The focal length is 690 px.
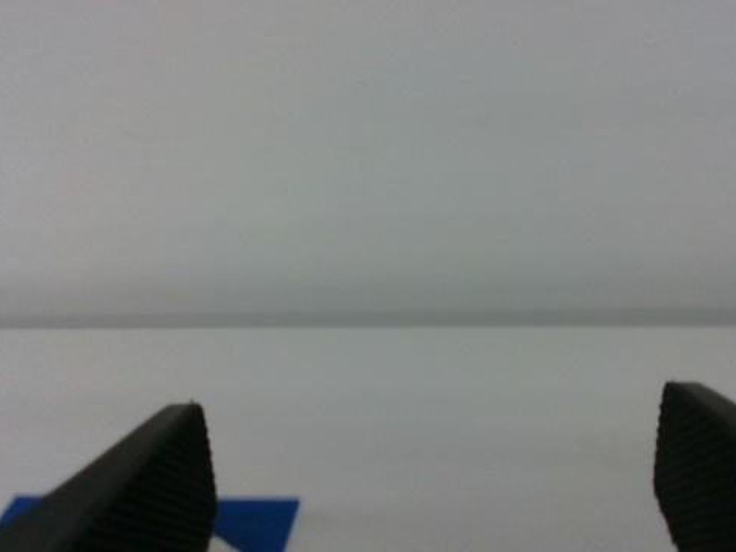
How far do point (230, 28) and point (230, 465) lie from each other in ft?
1.092

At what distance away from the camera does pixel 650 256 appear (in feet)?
1.966

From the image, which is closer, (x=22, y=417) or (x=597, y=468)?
(x=597, y=468)

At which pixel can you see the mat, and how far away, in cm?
(253,520), 42.0 cm

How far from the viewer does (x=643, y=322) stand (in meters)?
0.631

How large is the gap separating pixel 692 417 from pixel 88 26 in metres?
0.585

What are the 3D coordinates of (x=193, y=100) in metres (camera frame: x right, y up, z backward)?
(-0.145, 0.147, -0.590)

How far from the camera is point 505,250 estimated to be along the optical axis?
0.616 metres

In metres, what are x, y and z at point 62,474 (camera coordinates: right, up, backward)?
(-0.204, -0.133, -0.475)

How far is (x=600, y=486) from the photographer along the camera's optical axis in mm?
420

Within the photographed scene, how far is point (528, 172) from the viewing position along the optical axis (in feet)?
1.889

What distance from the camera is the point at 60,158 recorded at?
0.635 m

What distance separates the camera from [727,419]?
0.097 m

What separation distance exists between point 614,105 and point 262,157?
0.964ft

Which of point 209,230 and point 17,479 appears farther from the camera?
point 209,230

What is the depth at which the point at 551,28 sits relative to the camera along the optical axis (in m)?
0.516

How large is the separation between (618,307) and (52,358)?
500mm

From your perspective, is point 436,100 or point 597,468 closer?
point 597,468
